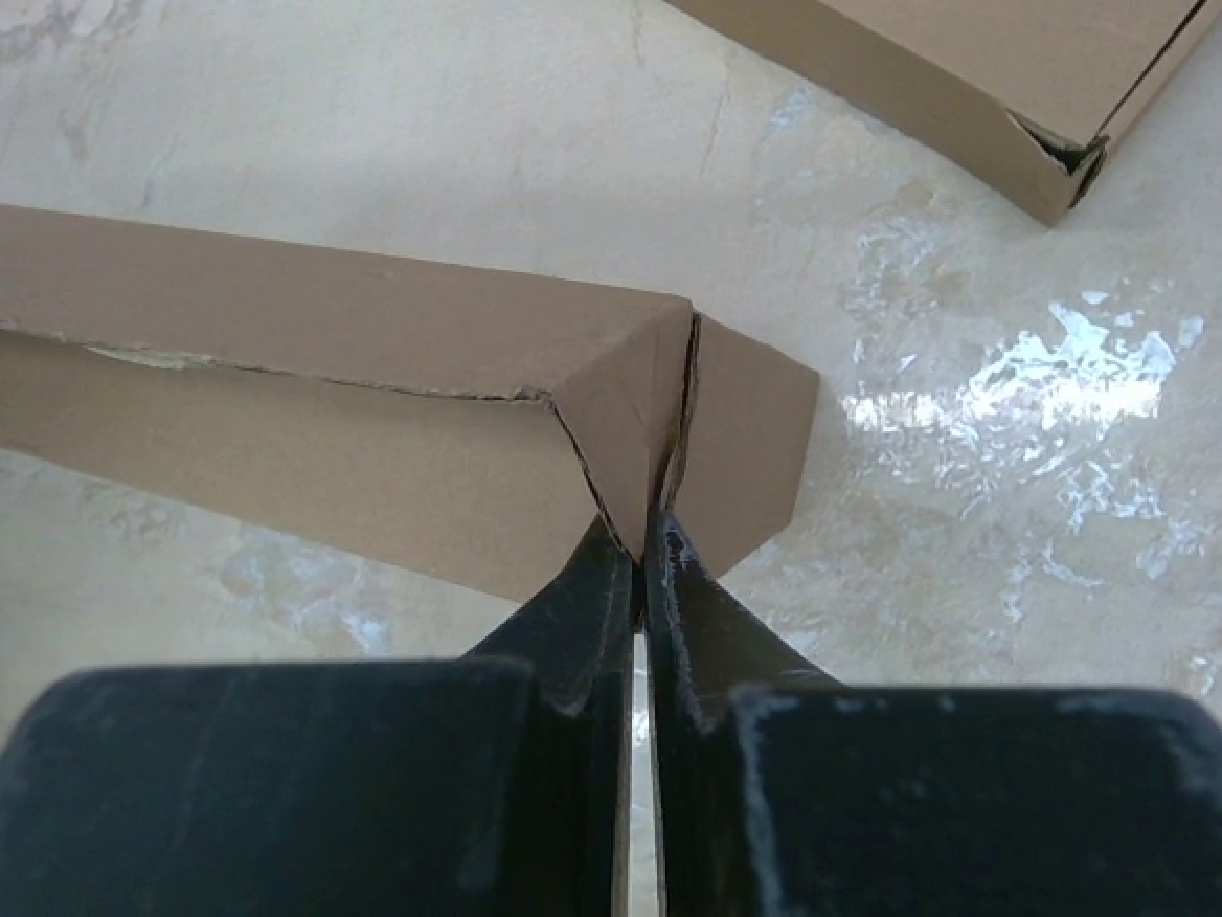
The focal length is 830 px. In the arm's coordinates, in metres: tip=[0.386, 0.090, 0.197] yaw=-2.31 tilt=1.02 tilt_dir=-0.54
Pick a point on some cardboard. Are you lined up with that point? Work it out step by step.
Cardboard: pixel (1005, 36)
Going straight down, the gripper lands at: (791, 523)
Error right in the picture: about 0.080 m
Error up in the picture: about 0.149 m
Picture right, in the arm's axes = (cos(yaw), sin(yaw)) = (cos(-2.31), sin(-2.31)) = (-0.674, -0.739)
Picture up, in the arm's axes = (-sin(yaw), cos(yaw)) = (0.739, -0.674)
Move = error right * picture right + error up * picture up = 0.080 * (-0.674, -0.739) + 0.149 * (0.739, -0.674) = (0.056, -0.160) m
New position = tip + move = (0.386, 0.090) + (0.056, -0.160) = (0.442, -0.070) m
Length of the move = sqrt(0.056^2 + (-0.160)^2) = 0.170 m
Lined up (within 0.02 m)? 0.170 >= 0.02, so no
